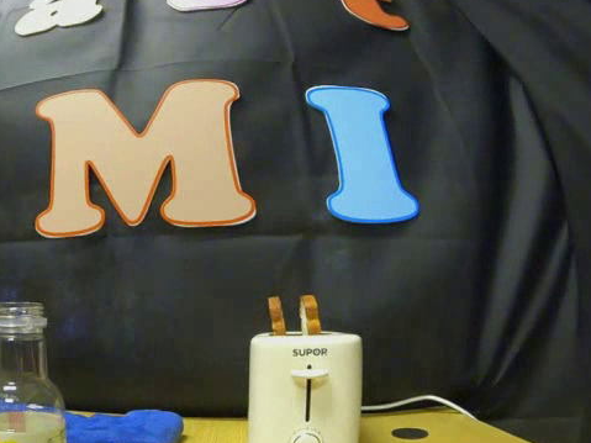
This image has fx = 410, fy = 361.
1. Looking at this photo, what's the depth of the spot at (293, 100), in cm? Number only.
75.2
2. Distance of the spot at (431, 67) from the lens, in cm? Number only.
84.7
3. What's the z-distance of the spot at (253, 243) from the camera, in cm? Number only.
66.2
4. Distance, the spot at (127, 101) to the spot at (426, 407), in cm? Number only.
86.8
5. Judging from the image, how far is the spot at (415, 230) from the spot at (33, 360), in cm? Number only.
64.3
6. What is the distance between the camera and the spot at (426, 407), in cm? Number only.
65.2
